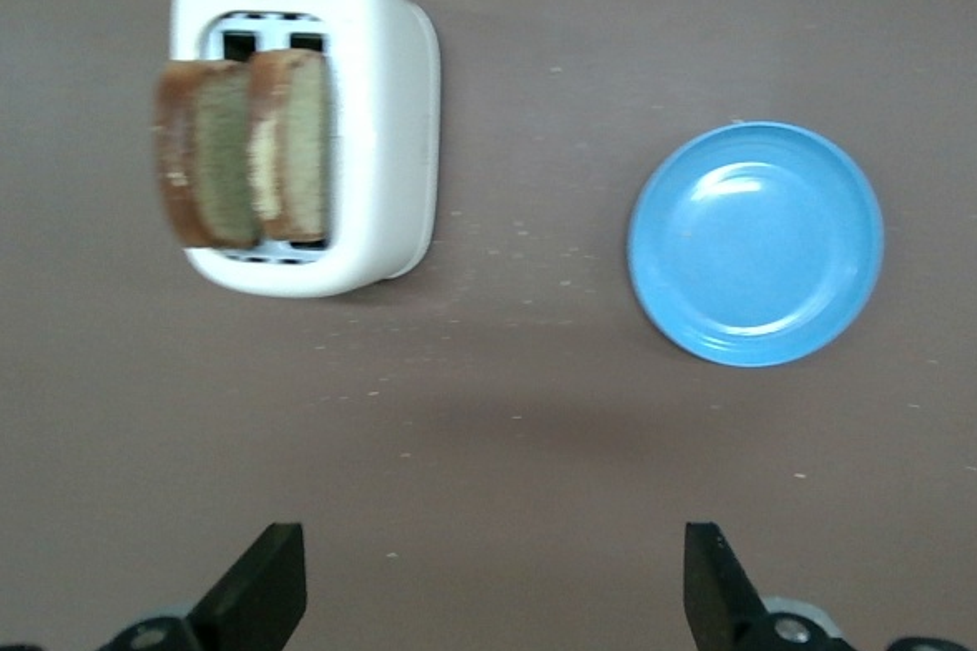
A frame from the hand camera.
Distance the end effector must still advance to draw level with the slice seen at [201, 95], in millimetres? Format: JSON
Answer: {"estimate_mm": 182}
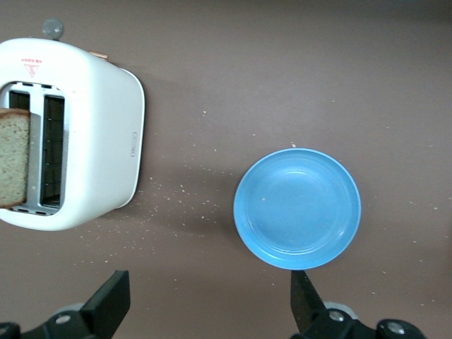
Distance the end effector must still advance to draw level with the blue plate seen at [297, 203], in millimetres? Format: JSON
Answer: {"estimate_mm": 288}
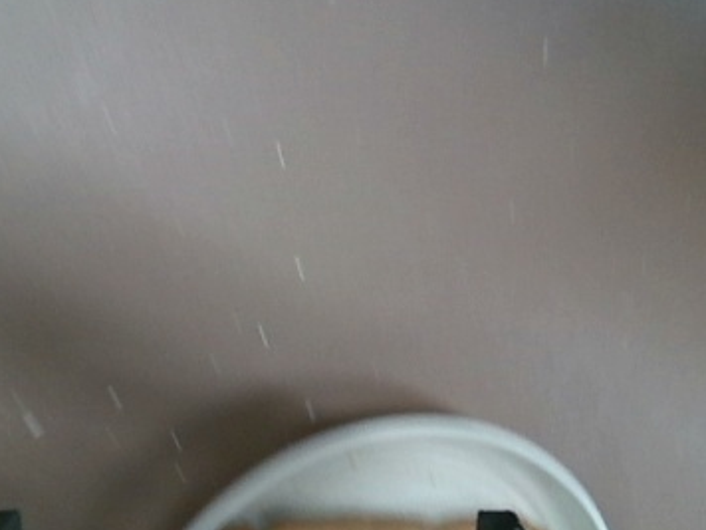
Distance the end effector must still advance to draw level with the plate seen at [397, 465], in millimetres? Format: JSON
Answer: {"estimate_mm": 123}
